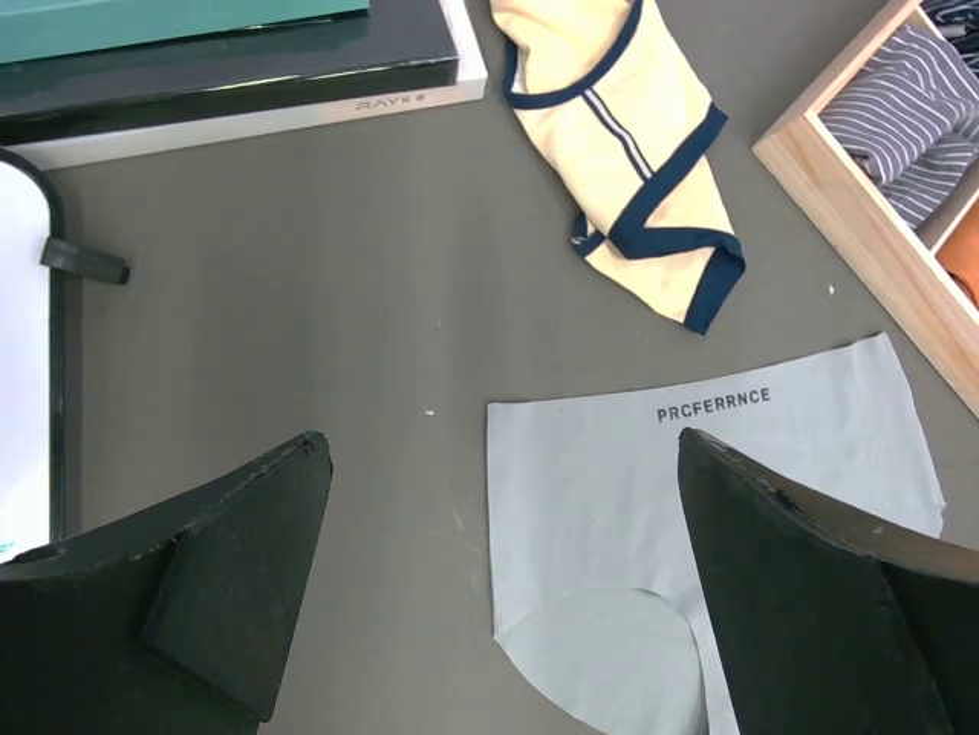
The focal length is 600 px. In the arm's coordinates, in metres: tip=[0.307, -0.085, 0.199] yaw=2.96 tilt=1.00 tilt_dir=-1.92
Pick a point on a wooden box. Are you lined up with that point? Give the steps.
Wooden box: pixel (892, 259)
Spot straight below the gripper: (421, 440)
Gap right in the picture ≈ 0.286 m
Gap up in the picture ≈ 0.109 m
Picture right, in the arm's axes = (cos(yaw), sin(yaw)) = (cos(2.96), sin(2.96)) = (-0.984, 0.181)
Picture up, in the arm's axes = (-sin(yaw), cos(yaw)) = (-0.181, -0.984)
Move = gap right × picture right + gap up × picture up = 0.286 × (-0.984, 0.181) + 0.109 × (-0.181, -0.984) = (-0.301, -0.055) m
New position = tip + move = (0.307, -0.085) + (-0.301, -0.055) = (0.006, -0.140) m
Length of the move = √((-0.301)² + (-0.055)²) = 0.306 m
Lined up (within 0.02 m)? 0.306 ≥ 0.02, so no
